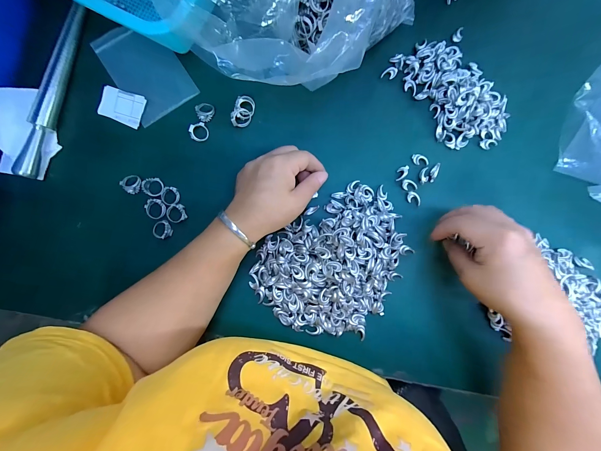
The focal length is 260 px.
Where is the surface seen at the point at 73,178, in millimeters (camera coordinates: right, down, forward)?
(-287, -59, 326)

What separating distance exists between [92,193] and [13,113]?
0.114 meters

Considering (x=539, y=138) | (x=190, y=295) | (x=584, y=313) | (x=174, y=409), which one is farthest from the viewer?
(x=539, y=138)

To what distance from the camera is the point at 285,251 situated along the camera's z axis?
30.1 cm

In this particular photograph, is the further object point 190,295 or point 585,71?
point 585,71

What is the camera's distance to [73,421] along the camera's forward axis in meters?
0.143

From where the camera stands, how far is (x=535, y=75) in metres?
0.329

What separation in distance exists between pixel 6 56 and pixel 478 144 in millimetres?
561

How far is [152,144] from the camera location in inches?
12.47

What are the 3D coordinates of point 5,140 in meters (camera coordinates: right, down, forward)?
(-0.335, -0.097, 0.294)

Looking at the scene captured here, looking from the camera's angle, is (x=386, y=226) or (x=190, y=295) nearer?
(x=190, y=295)

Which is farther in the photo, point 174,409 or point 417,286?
point 417,286

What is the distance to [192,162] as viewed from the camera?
31.9 cm

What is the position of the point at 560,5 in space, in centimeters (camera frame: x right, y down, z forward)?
(33.8, -28.7, 33.7)

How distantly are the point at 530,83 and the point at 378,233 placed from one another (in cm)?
27.9

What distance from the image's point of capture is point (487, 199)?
313mm

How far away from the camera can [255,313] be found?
0.325 meters

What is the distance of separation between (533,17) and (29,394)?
0.618m

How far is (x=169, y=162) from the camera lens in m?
0.320

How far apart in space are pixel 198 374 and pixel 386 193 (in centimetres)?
26.3

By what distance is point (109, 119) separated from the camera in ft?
1.023

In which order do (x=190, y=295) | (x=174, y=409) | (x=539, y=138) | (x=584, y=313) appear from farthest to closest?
(x=539, y=138) > (x=584, y=313) > (x=190, y=295) > (x=174, y=409)

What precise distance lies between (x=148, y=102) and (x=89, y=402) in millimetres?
302
